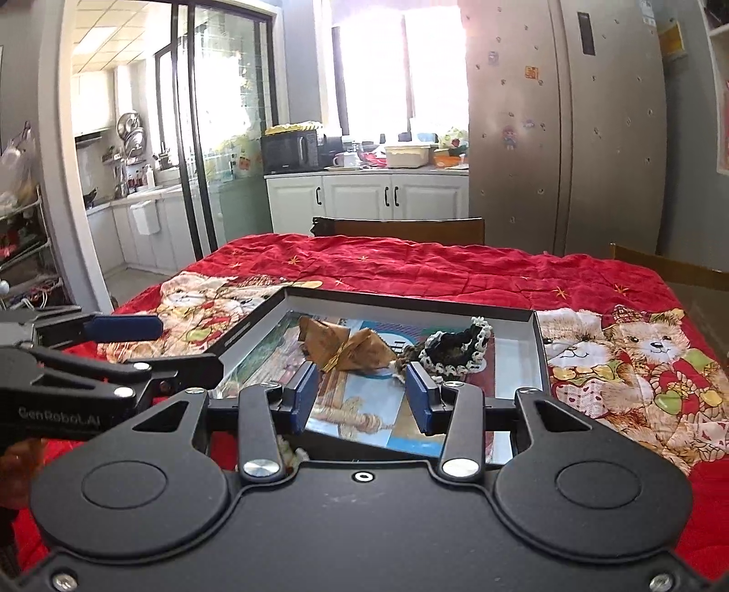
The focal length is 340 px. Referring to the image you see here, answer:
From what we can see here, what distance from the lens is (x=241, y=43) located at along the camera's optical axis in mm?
1878

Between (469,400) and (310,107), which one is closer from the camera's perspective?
(469,400)

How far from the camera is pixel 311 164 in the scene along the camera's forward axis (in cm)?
203.3

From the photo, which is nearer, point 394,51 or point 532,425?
point 532,425

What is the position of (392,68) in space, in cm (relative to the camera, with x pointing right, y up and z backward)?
(20.4, 151.1, -200.2)

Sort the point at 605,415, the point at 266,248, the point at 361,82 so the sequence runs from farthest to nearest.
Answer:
the point at 361,82 → the point at 266,248 → the point at 605,415

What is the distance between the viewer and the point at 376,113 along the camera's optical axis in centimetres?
219.1

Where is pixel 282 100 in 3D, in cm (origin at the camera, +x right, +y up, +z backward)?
(-61.2, 142.1, -226.0)

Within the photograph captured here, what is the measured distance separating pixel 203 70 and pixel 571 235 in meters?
2.279

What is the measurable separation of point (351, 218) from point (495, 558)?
2075 millimetres

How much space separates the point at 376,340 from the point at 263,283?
1.007 feet

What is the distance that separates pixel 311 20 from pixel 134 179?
8.650 feet

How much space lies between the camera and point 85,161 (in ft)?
9.132

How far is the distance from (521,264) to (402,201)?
4.586 ft

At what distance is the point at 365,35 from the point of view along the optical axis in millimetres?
1951

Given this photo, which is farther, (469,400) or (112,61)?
(112,61)

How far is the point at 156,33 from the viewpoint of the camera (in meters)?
2.173

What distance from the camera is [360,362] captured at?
32.0 centimetres

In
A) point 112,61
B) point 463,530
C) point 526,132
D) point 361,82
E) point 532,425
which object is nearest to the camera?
point 463,530

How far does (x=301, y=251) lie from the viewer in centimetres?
67.3

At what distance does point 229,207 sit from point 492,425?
89.71 inches

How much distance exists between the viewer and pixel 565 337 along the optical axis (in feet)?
1.153

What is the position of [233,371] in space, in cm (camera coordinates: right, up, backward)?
(-13.9, -9.1, -34.0)
